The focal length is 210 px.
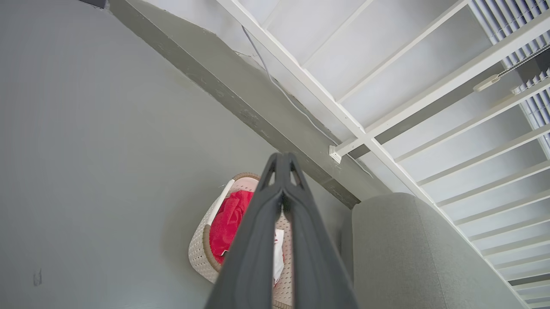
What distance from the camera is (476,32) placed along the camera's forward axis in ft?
2.24

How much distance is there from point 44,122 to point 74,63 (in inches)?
7.74

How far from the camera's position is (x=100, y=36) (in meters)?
0.60

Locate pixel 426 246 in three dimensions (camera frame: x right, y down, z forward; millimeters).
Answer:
(397, 261, 530)

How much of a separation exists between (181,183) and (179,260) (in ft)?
0.58

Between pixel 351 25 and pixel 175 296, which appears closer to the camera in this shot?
pixel 175 296

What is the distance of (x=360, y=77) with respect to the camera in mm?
802

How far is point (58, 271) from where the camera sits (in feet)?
1.03

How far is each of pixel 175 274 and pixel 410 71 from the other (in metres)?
0.99

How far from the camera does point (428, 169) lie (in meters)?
0.99

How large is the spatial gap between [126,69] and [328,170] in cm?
79.4

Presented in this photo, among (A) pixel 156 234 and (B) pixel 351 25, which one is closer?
(A) pixel 156 234

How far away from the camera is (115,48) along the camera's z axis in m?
0.61

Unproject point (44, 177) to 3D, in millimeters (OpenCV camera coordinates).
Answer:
(-424, 55, 365)

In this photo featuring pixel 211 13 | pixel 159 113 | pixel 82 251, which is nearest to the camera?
pixel 82 251

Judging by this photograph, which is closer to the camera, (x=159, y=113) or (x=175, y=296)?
(x=175, y=296)

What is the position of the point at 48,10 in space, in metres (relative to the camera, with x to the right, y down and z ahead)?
(-0.622, -0.378, 0.528)

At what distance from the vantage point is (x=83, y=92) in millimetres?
487

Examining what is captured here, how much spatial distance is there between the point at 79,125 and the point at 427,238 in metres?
0.90

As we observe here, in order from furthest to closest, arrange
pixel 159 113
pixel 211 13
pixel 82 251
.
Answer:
pixel 211 13, pixel 159 113, pixel 82 251

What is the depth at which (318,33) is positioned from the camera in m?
0.74

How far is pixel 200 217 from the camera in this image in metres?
0.52

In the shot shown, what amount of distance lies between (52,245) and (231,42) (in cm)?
87.8
